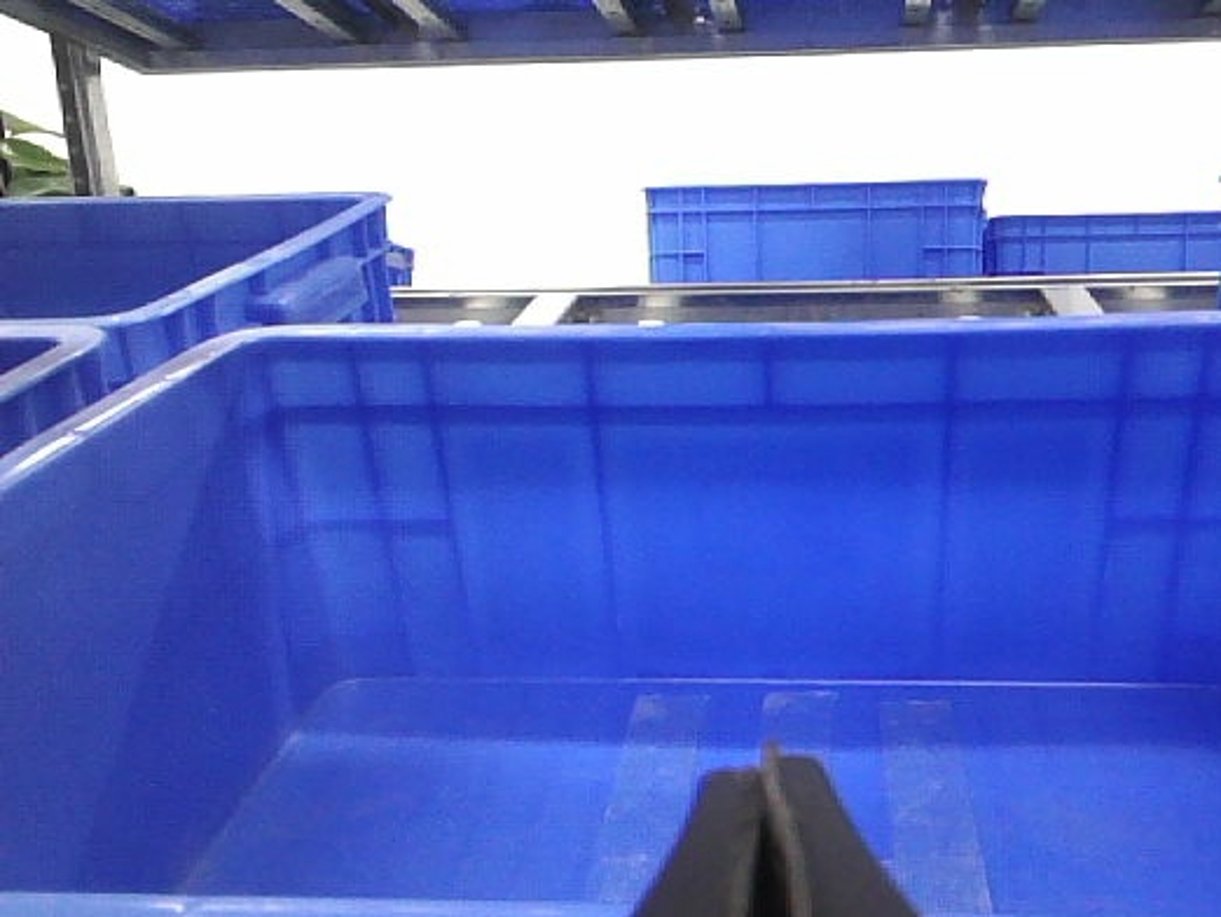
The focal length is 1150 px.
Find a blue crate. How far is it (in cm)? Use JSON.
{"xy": [808, 232], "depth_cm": 147.8}
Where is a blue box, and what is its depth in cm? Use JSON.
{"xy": [64, 256], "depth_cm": 78.7}
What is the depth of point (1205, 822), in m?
0.418
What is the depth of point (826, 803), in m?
0.101
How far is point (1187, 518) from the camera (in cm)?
45.8
